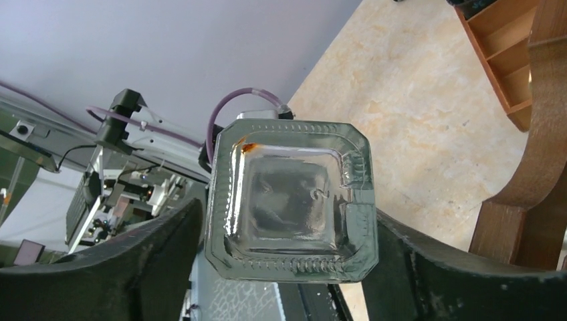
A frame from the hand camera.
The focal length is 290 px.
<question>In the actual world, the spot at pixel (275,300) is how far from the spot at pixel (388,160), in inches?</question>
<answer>13.9 in</answer>
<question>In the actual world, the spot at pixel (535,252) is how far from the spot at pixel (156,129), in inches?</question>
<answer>18.3 in</answer>
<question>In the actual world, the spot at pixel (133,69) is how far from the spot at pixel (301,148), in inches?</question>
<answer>32.3 in</answer>
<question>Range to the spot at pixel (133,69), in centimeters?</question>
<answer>77.4 cm</answer>
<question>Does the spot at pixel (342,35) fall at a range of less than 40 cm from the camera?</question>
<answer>No</answer>
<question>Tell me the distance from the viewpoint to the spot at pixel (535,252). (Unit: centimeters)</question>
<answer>10.3 cm</answer>
